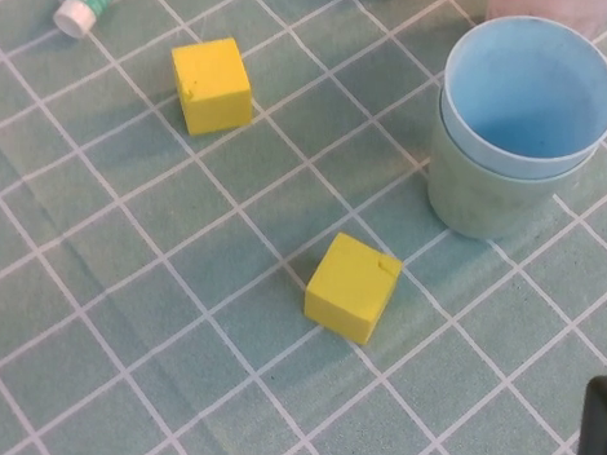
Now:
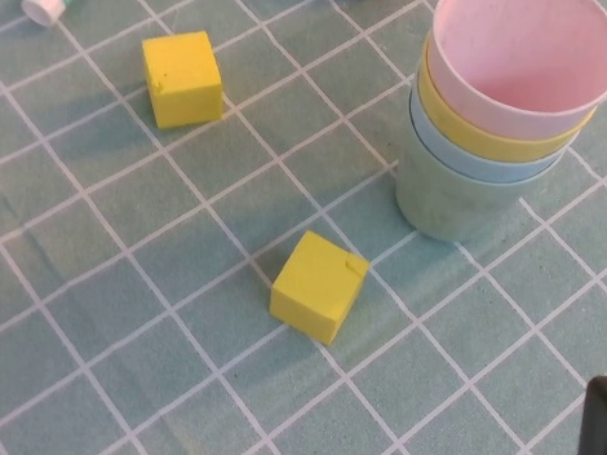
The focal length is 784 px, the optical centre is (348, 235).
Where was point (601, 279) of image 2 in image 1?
out of view
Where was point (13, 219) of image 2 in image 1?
[52, 228]
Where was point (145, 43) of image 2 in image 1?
[174, 51]
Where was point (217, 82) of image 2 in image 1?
[246, 87]
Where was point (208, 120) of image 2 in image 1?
[238, 126]
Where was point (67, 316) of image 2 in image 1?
[107, 322]
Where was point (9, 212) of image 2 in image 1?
[48, 222]
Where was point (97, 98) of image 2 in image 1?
[129, 108]
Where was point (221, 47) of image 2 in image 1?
[249, 52]
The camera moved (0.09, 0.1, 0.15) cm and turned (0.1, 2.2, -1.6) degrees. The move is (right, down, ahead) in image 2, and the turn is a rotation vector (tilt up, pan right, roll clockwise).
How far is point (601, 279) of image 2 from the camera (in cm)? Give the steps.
Same point in image 1: out of view, so can't triangulate
Estimated depth ≈ 42.8 cm
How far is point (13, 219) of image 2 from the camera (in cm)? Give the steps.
Same point in image 1: (52, 228)
Lens distortion: small
With the camera's turn undone = (52, 228) rotated by (-0.1, -2.2, 1.6) degrees = (17, 220)
Shift in x = 17 − 13 = 4 px, too small to triangulate
Estimated depth ≈ 40.4 cm
